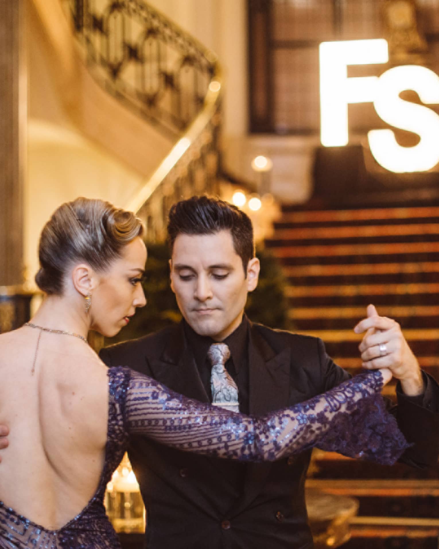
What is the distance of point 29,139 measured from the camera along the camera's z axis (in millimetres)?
9445

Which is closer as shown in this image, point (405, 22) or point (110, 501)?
point (110, 501)

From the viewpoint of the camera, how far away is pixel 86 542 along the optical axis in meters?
1.82

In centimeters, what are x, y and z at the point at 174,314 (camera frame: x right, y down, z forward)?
(-28, 25, 459)

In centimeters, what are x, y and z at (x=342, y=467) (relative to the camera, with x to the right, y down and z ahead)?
(91, 143, 543)

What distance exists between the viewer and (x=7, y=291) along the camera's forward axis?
5.93 metres

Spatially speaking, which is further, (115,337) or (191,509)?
(115,337)

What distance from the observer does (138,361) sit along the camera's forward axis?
217 cm

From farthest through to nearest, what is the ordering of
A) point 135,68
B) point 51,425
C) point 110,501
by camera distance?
point 135,68
point 110,501
point 51,425

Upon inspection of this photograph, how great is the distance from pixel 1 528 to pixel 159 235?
5736 millimetres

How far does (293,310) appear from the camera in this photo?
7.33 metres

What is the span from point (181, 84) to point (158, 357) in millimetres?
9496

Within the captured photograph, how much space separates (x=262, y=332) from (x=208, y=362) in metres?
0.23

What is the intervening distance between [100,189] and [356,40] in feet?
24.8

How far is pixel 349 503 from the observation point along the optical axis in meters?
2.87

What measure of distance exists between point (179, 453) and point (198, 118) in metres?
6.38

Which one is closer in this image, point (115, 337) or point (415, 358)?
point (415, 358)

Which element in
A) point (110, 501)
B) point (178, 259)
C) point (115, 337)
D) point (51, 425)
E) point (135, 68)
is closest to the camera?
point (51, 425)

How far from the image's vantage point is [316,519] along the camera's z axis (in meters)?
2.67

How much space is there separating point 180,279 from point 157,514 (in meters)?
0.66

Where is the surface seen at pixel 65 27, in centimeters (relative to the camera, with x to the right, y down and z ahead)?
(-175, -280, 830)

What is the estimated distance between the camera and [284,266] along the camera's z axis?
26.7 feet

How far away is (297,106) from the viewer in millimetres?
11844
